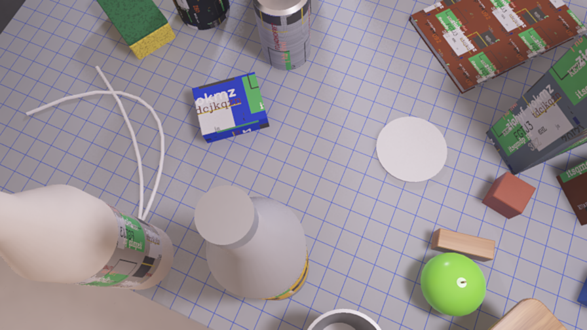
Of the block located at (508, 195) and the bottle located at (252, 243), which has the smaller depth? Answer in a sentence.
Of the bottle located at (252, 243) and the block located at (508, 195), the one nearer the lens is the bottle.

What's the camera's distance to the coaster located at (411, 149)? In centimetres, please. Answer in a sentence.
From where the picture was taken, the coaster located at (411, 149) is about 52.6 cm away.

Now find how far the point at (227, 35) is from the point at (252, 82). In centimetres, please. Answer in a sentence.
A straight line from the point at (252, 82) to the point at (227, 35) would be 10.7 cm long.

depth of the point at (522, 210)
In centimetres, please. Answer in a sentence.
From the lens, the point at (522, 210) is about 46.5 cm away.

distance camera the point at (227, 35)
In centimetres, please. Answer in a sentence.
The estimated depth of the point at (227, 35) from the camera is 59.8 cm.

